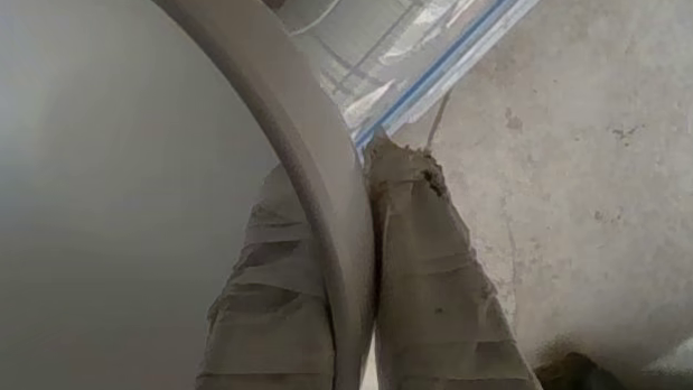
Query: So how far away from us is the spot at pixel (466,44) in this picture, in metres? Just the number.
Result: 0.35
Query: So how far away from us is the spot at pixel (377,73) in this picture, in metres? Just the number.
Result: 0.36
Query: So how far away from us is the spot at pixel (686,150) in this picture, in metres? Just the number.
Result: 0.63
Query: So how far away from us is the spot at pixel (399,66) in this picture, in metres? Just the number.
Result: 0.36
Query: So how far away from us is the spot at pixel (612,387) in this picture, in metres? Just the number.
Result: 0.70
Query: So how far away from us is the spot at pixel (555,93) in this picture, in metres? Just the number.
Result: 0.63
